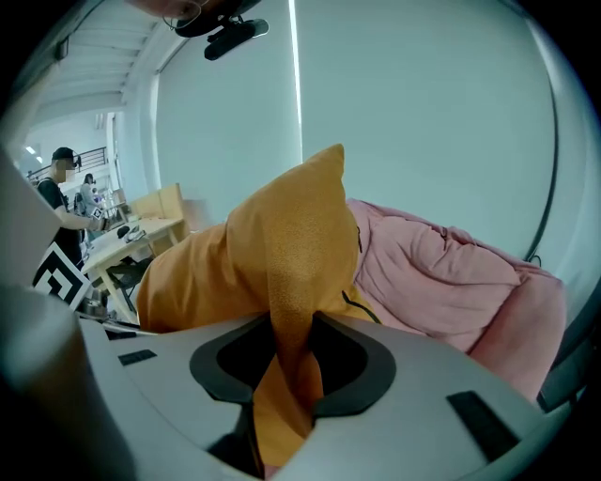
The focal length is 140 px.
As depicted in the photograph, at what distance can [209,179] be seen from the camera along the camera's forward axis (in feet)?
3.144

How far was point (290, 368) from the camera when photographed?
89 millimetres

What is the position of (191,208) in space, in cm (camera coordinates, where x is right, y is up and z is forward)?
(-105.7, 30.4, 116.0)

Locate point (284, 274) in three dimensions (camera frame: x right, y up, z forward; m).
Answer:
(-0.010, -0.023, 0.088)

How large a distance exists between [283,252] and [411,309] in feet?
1.142

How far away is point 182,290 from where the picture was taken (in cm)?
12.2

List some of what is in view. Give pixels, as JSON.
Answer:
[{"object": "pink quilt", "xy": [442, 271]}, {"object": "cushion", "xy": [273, 254]}]

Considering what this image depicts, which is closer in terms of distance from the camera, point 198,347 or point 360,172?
point 198,347

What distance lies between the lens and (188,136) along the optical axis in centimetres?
82.9

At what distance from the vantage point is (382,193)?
0.591m

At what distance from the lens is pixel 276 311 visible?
8.7cm

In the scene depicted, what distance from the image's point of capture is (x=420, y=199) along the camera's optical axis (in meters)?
0.536

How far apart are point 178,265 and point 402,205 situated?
793 mm

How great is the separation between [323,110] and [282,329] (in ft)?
2.564

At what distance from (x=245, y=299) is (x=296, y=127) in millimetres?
850

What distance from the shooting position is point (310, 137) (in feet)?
1.922

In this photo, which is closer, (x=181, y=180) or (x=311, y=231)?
(x=311, y=231)

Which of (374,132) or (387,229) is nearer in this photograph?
(387,229)
